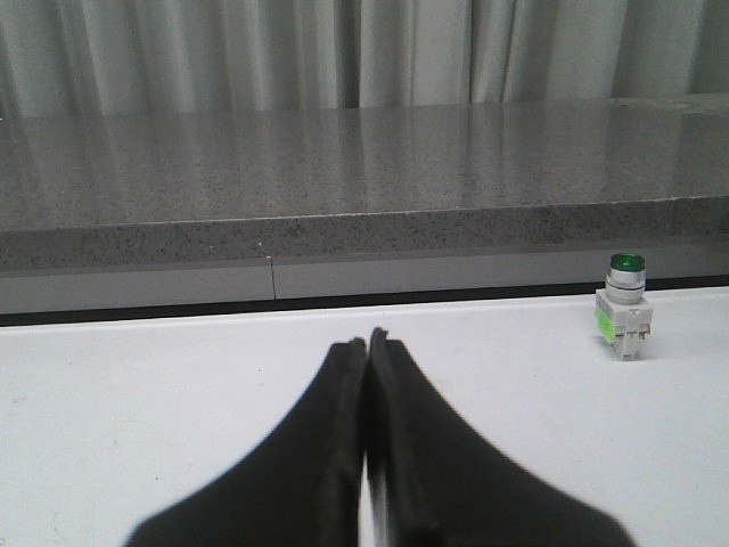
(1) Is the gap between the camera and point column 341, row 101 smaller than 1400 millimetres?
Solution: yes
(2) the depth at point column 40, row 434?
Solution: about 379 millimetres
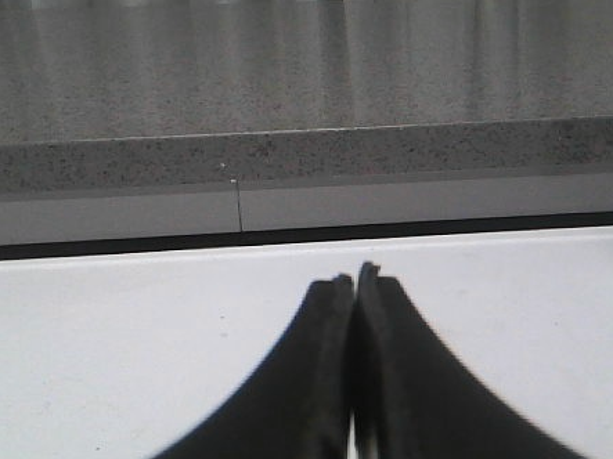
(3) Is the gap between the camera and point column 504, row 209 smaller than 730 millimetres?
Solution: yes
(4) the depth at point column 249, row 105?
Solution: about 555 millimetres
